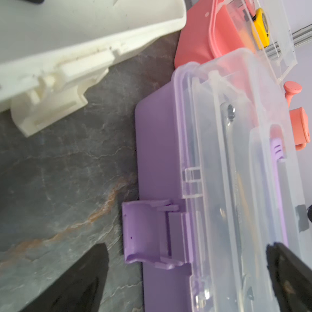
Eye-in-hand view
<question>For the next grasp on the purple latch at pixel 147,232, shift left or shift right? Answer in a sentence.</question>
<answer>Aligning the TCP with the purple latch at pixel 147,232 requires a shift to the left.</answer>
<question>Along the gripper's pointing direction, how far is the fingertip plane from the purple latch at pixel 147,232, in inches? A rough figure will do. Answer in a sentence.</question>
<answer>Measured along the approach axis, the fingertips are short of the purple latch at pixel 147,232 by 2 inches.</answer>
